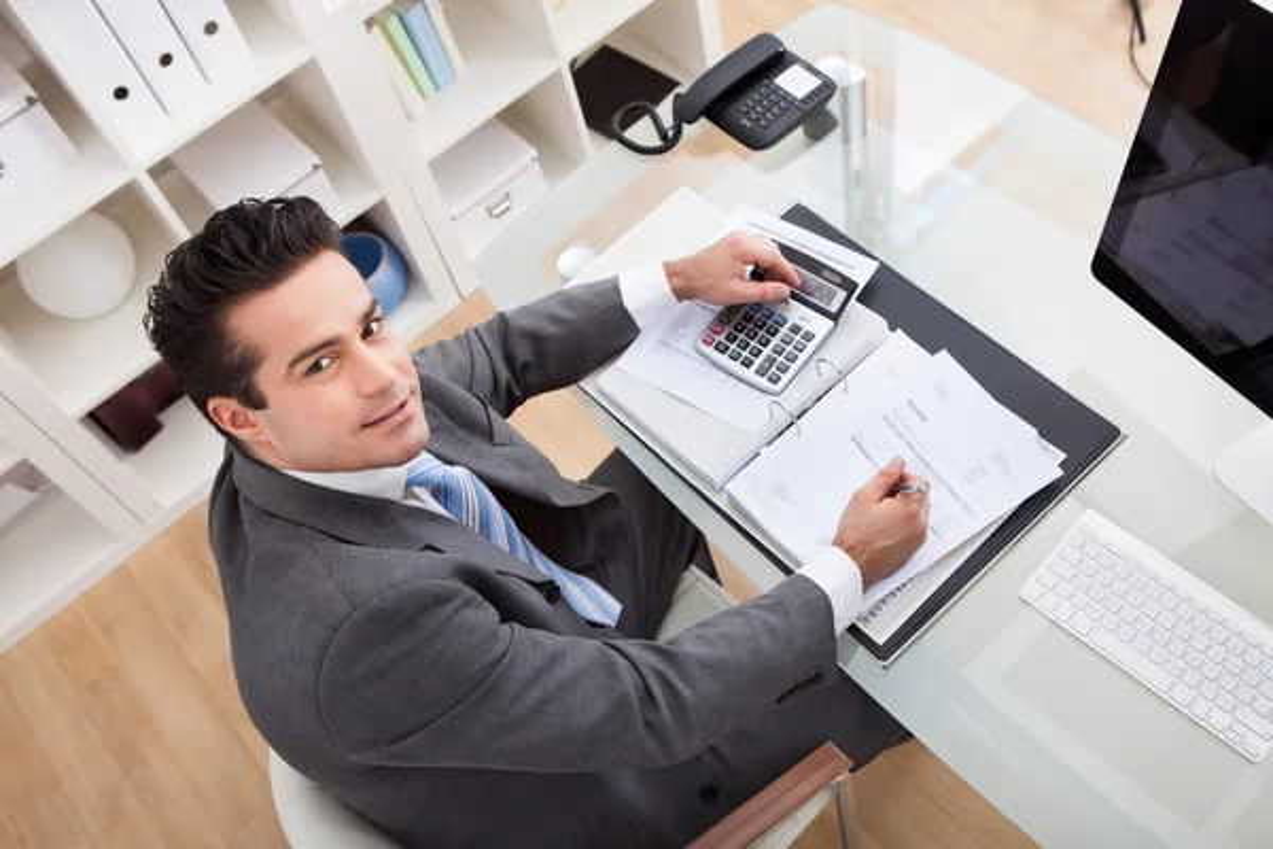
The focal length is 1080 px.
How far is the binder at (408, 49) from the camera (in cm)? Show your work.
Endpoints: (382, 13), (433, 94)
Actual size ≈ 18.9 cm
Size in pixels = √((433 - 382)² + (94 - 13)²) = 96 px
Distance = focal length × actual size / size in pixels = 1080 × 18.9 / 96 = 212.6 cm
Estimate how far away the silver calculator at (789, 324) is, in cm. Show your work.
Endpoints: (820, 260), (733, 377)
Actual size ≈ 18.3 cm
Size in pixels = √((820 - 733)² + (377 - 260)²) = 146 px
Distance = focal length × actual size / size in pixels = 1080 × 18.3 / 146 = 135.4 cm
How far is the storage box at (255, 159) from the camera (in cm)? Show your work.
Endpoints: (171, 159), (321, 159)
Actual size ≈ 28.9 cm
Size in pixels = 321 - 171 = 150 px
Distance = focal length × actual size / size in pixels = 1080 × 28.9 / 150 = 208.1 cm
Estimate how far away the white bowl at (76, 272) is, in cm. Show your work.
Endpoints: (34, 303), (130, 240)
Actual size ≈ 21.5 cm
Size in pixels = √((130 - 34)² + (303 - 240)²) = 115 px
Distance = focal length × actual size / size in pixels = 1080 × 21.5 / 115 = 201.9 cm
